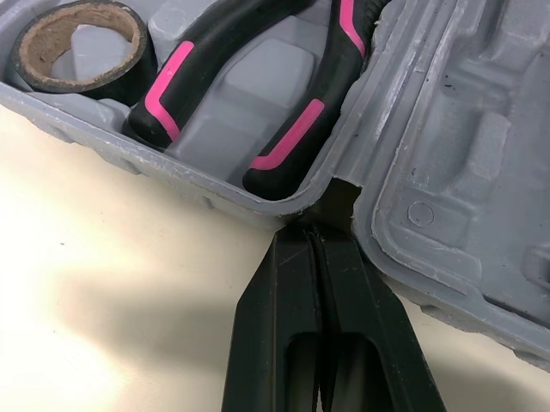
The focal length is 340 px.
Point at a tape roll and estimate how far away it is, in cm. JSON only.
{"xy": [45, 39], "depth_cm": 11.2}
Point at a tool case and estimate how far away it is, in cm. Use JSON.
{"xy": [438, 145], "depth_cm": 10.2}
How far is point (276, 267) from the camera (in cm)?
7.2
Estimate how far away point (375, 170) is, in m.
0.085
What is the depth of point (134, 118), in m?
0.095
